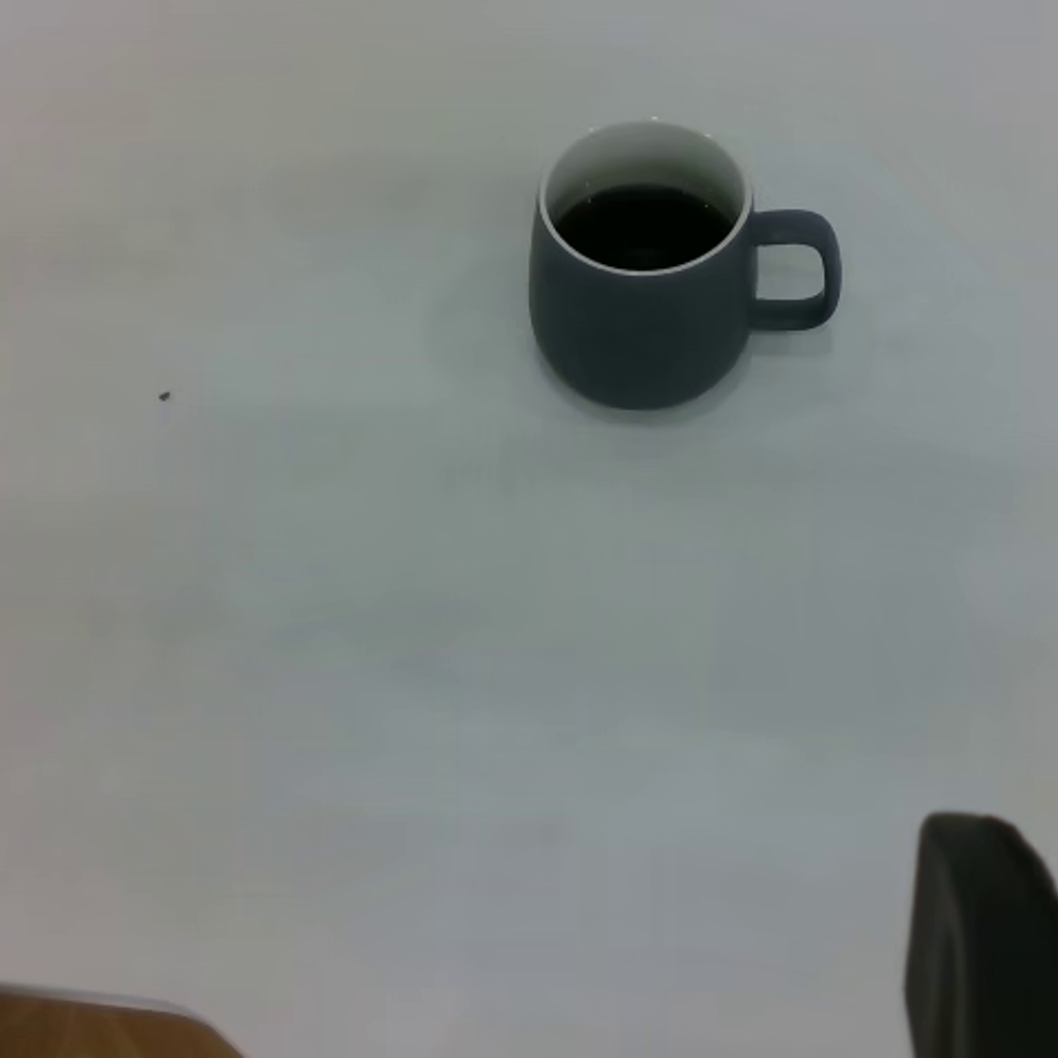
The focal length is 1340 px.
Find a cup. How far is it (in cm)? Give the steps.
Position in the image: (642, 329)
Edges: (594, 130), (730, 364)
Size in pixels = √((730 - 594)² + (364 - 130)²) = 271 px
True size ≈ 10.9 cm
Distance = focal length × true size / size in pixels = 1340 × 10.9 / 271 = 53.9 cm
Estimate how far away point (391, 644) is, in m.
0.515
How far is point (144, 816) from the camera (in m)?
0.482
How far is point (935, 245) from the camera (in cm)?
61.2
